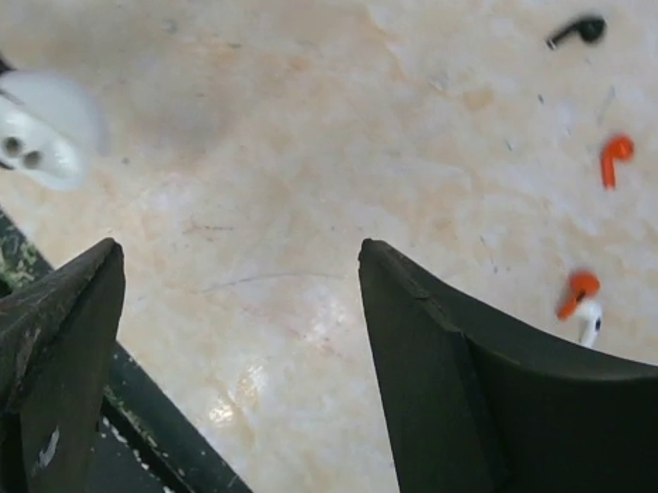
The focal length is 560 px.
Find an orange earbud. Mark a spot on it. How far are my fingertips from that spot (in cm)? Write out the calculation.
Where the fingertips would meet: at (245, 248), depth ≈ 14.9 cm
Orange earbud: at (619, 150), depth ≈ 32.7 cm
Ahead = object depth − fingertip depth = 32.7 − 14.9 = 17.8 cm
Right of the fingertips ≈ 21.8 cm
Down from the fingertips ≈ -3.4 cm
Distance = √(ahead² + right² + down²) = √(17.8² + 21.8² + (-3.4)²) = 28.3 cm
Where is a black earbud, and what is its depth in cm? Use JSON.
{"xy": [588, 26], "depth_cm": 32.6}
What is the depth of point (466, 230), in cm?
34.5
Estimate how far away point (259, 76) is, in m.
0.348
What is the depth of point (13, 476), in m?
0.077
